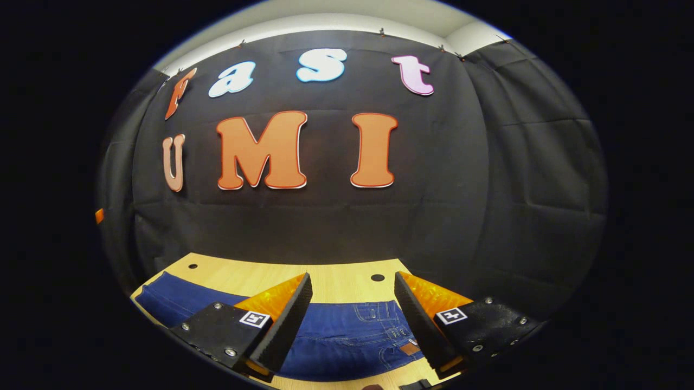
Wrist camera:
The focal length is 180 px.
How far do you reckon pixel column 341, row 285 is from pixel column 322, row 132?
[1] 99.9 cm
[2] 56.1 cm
2
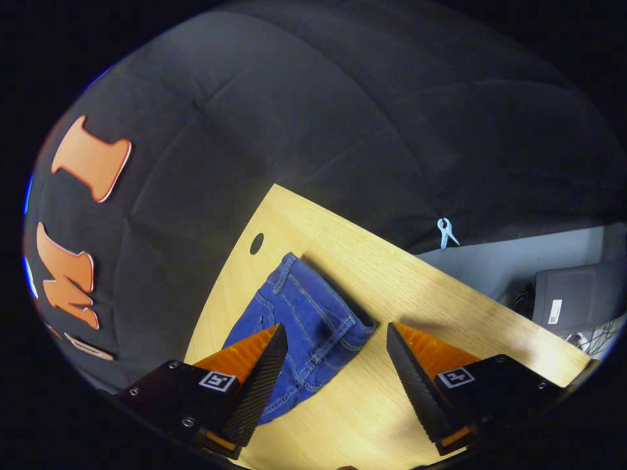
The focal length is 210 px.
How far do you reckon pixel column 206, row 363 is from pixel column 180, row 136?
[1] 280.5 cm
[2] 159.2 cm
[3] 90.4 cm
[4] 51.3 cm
4
